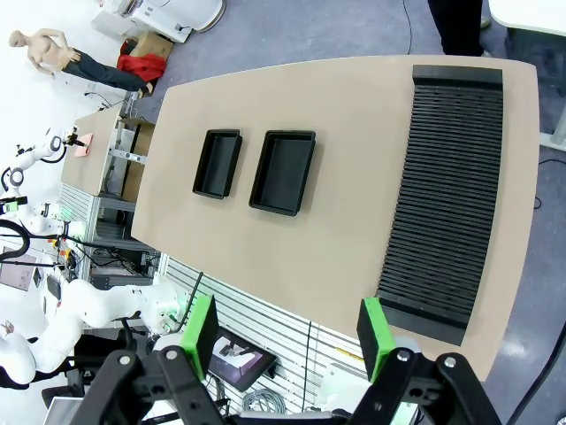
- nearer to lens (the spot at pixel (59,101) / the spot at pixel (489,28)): The spot at pixel (489,28)
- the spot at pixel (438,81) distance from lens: 50.2 centimeters
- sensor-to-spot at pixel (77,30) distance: 246.9 centimeters
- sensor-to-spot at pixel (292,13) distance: 194.6 centimeters
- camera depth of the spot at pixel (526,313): 101.4 centimeters
